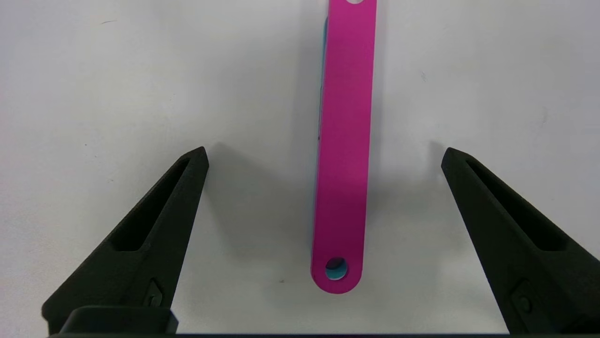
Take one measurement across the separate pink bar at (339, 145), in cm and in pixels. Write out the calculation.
Actual span ≈ 2.0 cm
Opposite edges: (318, 144), (369, 147)
Apparent span = √((369 − 318)² + (147 − 144)²) = 51 px
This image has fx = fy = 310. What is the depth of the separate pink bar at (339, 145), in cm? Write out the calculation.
Distance from the camera = focal length × actual span / apparent span = 310 × 2.0 / 51 = 12.2 cm
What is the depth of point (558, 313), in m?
0.068
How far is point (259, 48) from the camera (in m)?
0.135
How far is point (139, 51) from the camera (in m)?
0.131
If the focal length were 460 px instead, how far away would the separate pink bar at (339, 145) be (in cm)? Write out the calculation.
Distance from the camera = focal length × actual span / apparent span = 460 × 2.0 / 51 = 18.0 cm
